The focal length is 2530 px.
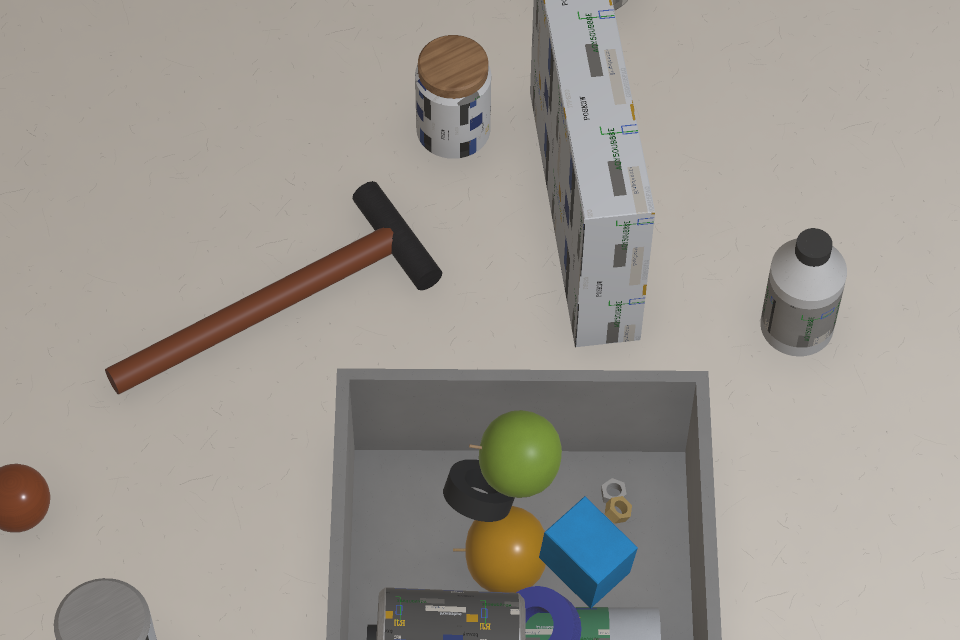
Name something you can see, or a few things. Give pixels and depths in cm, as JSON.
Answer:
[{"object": "bottle", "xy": [803, 294], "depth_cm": 211.7}]

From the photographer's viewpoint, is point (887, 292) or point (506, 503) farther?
point (887, 292)

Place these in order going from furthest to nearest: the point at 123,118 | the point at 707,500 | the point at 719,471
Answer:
the point at 123,118 > the point at 719,471 > the point at 707,500

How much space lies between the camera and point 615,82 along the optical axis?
2.10m

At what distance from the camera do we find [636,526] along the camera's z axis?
6.902 ft

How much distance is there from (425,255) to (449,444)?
0.18 metres

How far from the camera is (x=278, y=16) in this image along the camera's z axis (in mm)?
2389

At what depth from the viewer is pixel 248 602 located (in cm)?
206.9

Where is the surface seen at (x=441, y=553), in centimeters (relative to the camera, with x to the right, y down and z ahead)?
(-3.2, 19.2, 209.0)

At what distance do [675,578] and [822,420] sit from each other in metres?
0.20

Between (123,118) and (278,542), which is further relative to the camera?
(123,118)

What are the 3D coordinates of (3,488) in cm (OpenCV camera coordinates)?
(-38.7, 13.7, 205.9)

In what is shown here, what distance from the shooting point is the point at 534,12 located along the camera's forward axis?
2230mm

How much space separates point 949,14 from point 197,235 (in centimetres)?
74.0

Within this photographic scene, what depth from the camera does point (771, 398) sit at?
2.17 meters

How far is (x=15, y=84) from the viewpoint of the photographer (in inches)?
92.31

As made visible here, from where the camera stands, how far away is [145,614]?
76.47 inches

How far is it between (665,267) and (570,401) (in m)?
0.23
